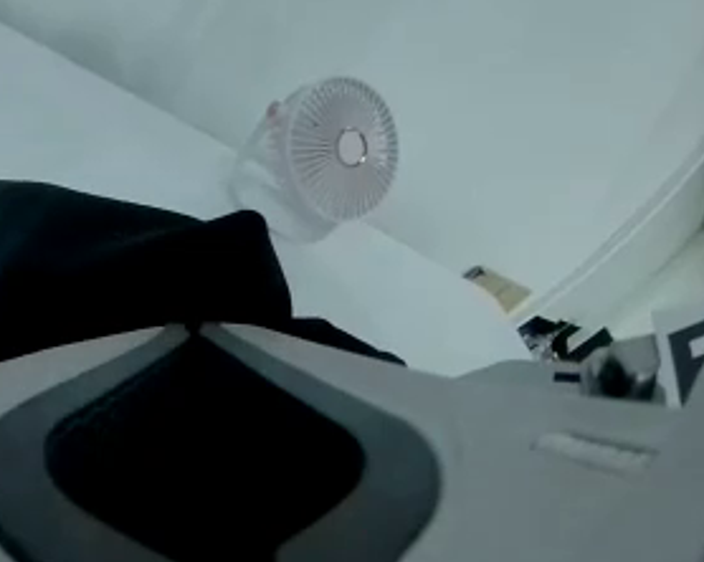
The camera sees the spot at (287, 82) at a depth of 47.5 cm.
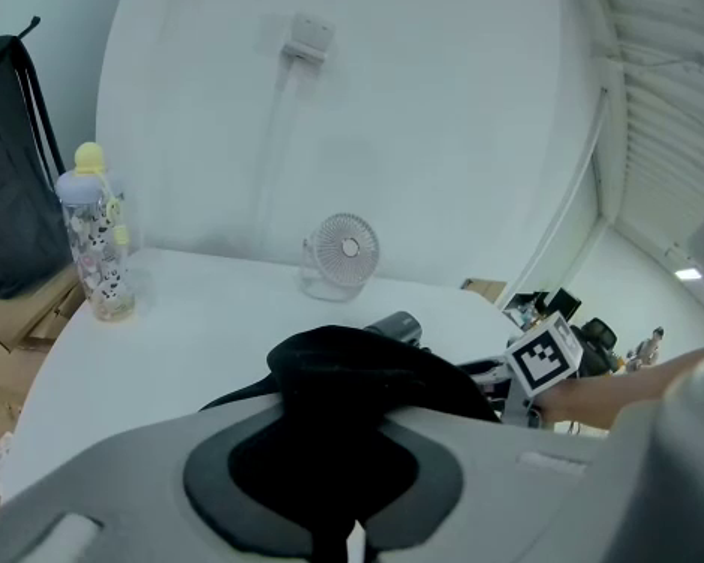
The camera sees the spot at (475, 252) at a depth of 103.2 cm.
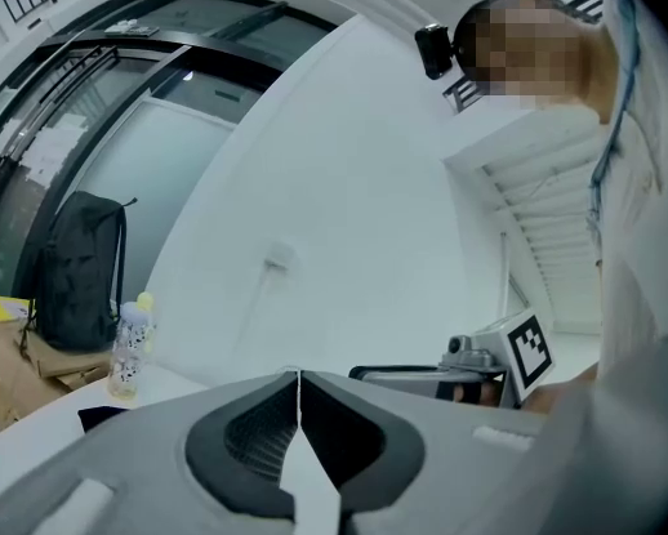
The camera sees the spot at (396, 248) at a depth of 95.1 cm.
